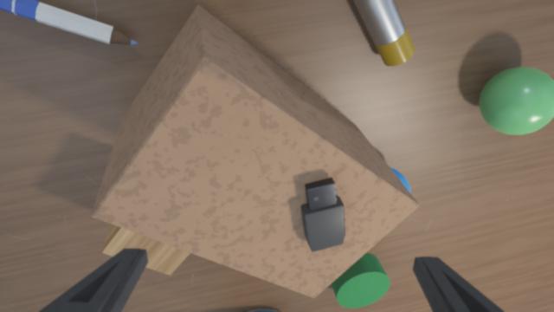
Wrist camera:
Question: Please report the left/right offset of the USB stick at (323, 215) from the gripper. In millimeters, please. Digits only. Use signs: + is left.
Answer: -18

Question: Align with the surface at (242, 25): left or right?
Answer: left

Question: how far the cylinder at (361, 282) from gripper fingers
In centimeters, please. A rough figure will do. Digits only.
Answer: 22

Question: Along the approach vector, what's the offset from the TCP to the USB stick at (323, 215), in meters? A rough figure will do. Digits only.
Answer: 0.04

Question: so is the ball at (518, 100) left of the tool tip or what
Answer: Nope.

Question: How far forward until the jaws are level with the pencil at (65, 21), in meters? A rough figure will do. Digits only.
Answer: 0.09

